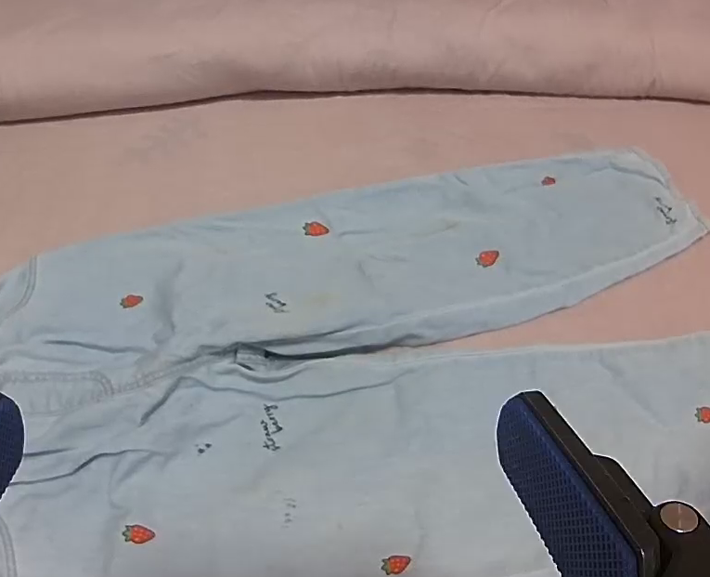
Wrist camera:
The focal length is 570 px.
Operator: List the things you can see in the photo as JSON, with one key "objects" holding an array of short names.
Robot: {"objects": ["light blue pants with strawberry prints", "pink fabric surface", "blue and black gripper fingers"]}
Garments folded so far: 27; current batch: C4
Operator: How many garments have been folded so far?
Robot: 27 garments
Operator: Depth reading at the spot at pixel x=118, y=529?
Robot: 0.291 m
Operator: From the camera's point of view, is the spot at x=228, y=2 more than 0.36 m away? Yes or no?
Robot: yes
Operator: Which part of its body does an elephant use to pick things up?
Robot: An elephant picks things up with its trunk.
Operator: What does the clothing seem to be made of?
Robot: It seems to be made of light blue denim or a similar cotton cloth.
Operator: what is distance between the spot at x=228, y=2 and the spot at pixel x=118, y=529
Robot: 0.540 m
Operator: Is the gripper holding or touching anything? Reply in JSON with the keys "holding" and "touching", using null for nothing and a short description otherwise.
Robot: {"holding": null, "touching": null}
